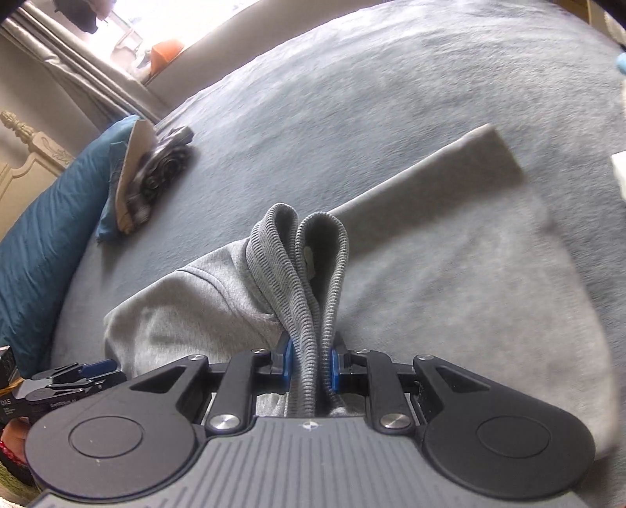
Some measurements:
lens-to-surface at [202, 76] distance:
127.8 cm
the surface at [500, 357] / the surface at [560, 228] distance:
10.7 cm
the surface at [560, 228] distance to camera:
15.4 cm
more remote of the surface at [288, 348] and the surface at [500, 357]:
the surface at [500, 357]
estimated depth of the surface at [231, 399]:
6.6 cm
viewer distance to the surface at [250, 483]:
4.1 cm
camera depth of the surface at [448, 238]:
19.0 cm
